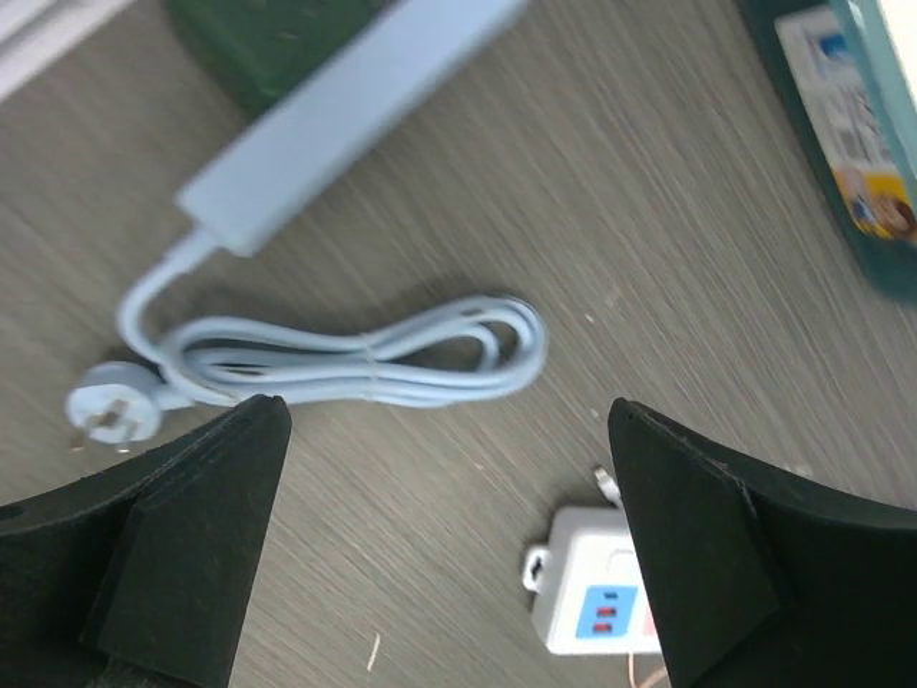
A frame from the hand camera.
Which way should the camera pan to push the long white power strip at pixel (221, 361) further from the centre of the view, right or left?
right
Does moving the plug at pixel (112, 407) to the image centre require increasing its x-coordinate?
yes
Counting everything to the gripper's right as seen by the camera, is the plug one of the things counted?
no
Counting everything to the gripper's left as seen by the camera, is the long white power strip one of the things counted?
yes
